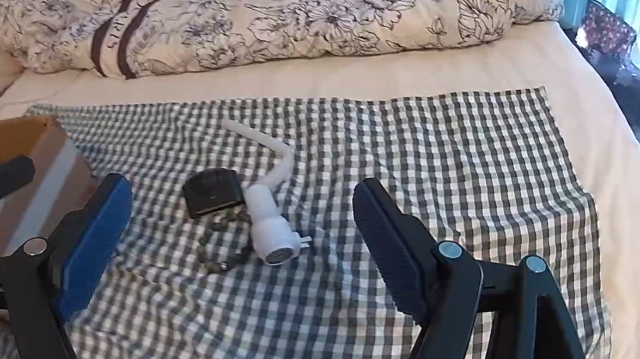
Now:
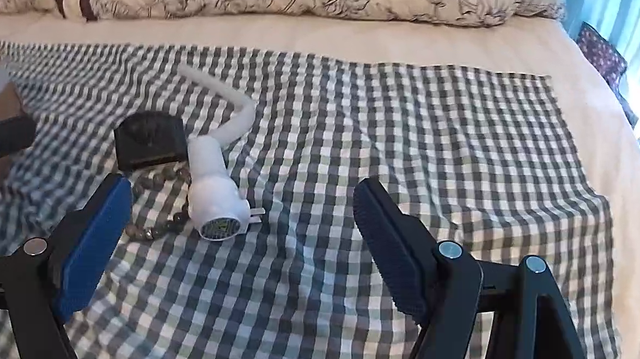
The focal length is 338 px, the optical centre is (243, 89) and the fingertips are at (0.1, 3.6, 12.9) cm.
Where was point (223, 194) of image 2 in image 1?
[279, 230]
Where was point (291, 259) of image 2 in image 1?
[334, 272]
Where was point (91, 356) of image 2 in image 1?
out of view
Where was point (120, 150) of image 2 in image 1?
[188, 203]
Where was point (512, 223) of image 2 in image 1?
[505, 226]
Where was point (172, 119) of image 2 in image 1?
[228, 173]
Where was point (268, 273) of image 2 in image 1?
[318, 284]
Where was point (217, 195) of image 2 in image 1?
[274, 231]
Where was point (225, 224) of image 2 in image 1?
[283, 252]
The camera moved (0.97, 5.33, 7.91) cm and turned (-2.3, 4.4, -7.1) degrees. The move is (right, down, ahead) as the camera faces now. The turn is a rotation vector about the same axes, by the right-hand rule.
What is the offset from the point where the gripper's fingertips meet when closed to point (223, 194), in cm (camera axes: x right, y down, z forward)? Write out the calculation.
Same point in image 1: (279, 230)
Lens distortion: too large to triangulate
Depth ≈ 25.4 cm
Right of the camera ≈ -1.5 cm
Down from the camera ≈ 8.2 cm
From the fingertips = (right, down, depth) - fingertips = (-1.5, 8.2, 25.4) - (0.1, 3.6, 12.9) = (-1.6, 4.6, 12.5) cm
Would the fingertips close on that exact spot? no
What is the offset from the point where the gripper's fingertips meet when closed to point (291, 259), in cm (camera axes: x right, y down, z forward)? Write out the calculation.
Same point in image 1: (334, 272)
Lens distortion: too large to triangulate
Depth ≈ 22.9 cm
Right of the camera ≈ 3.6 cm
Down from the camera ≈ 12.8 cm
From the fingertips = (right, down, depth) - fingertips = (3.6, 12.8, 22.9) - (0.1, 3.6, 12.9) = (3.5, 9.2, 10.0) cm
Would the fingertips close on that exact spot? no
